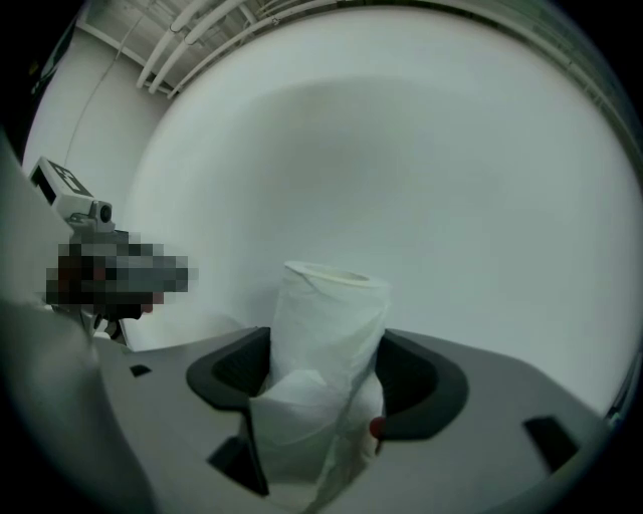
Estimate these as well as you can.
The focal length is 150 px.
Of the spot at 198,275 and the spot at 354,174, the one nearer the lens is the spot at 354,174.
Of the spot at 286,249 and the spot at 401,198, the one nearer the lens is the spot at 401,198.
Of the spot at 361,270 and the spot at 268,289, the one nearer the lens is the spot at 361,270.
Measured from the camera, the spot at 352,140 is 14.4 cm away.
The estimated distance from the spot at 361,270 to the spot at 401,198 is 7.8 cm.
